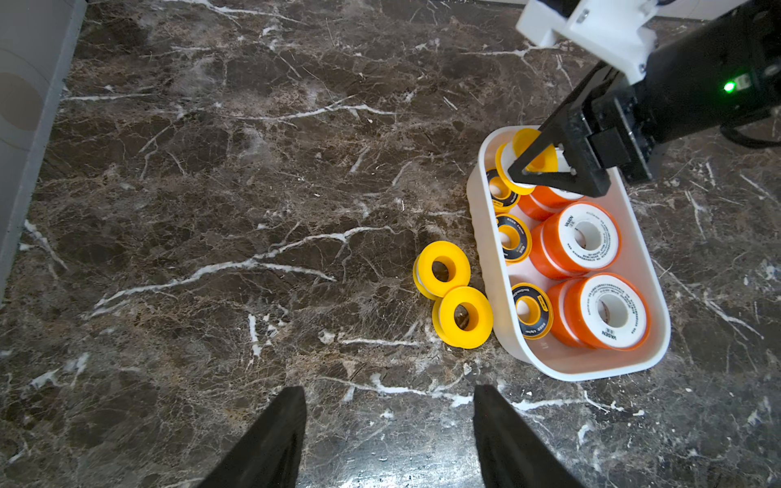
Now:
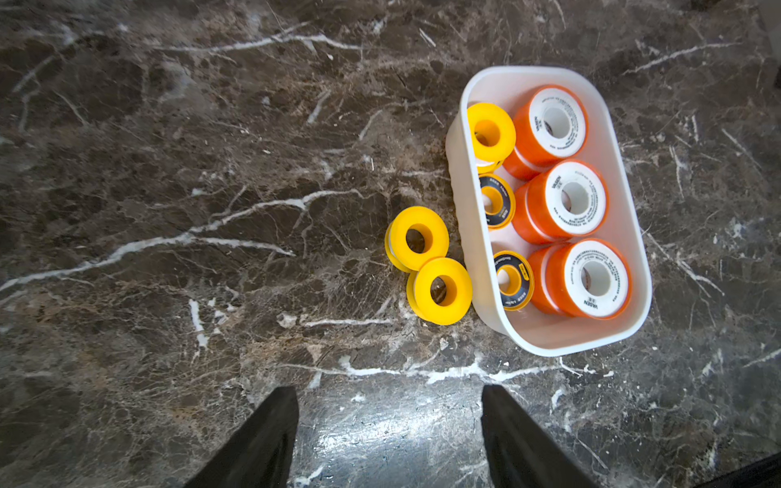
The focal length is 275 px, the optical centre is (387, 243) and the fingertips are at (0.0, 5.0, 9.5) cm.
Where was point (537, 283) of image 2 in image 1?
[556, 314]
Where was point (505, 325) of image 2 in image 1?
[525, 351]
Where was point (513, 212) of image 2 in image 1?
[529, 247]
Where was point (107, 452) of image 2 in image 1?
[173, 442]
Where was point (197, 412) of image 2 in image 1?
[247, 414]
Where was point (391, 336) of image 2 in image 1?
[418, 357]
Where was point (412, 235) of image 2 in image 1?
[437, 267]
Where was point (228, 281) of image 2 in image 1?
[280, 300]
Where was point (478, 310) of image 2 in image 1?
[499, 337]
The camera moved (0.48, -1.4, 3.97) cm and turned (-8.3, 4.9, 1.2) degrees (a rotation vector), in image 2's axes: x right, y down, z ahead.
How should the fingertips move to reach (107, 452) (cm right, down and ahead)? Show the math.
In image 1: (173, 442)
Lens distortion: small
Corrected for the turn = (173, 442) rotated by (8.3, -4.9, -1.2) degrees = (159, 402)
Parallax in x = 159 - 107 = 52 px
Pixels from centre = 159 - 387 = -228 px
Depth = (focal length * move right - pixels from centre * move ahead) / parallax = (275 * 0.48 - (-228) * 3.97) / 52 = (132 - (-905.16)) / 52 = 1037.16 / 52 = 19.9 cm
Right of the camera ≈ -20.4 cm
Down from the camera ≈ 14.2 cm
Offset = (right, down, depth) - fingertips = (-20.4, 14.2, 19.9) - (0.0, 5.0, 9.5) = (-20.4, 9.2, 10.4) cm
Between the fingers? no
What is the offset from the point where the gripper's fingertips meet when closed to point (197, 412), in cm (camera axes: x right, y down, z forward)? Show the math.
In image 1: (247, 414)
Lens distortion: small
Corrected for the turn = (247, 414) rotated by (8.3, -4.9, -1.2) degrees = (231, 372)
Parallax in y = 372 - 412 = -40 px
Pixels from centre = 372 - 243 = 129 px
Depth = (focal length * move down - pixels from centre * move ahead) / parallax = (275 * (-1.4) - 129 * 3.97) / (-40) = (-385 - 512.13) / (-40) = -897.13 / (-40) = 22.4 cm
Right of the camera ≈ -15.6 cm
Down from the camera ≈ 13.0 cm
Offset = (right, down, depth) - fingertips = (-15.6, 13.0, 22.4) - (0.0, 5.0, 9.5) = (-15.6, 8.0, 12.9) cm
Between the fingers? no
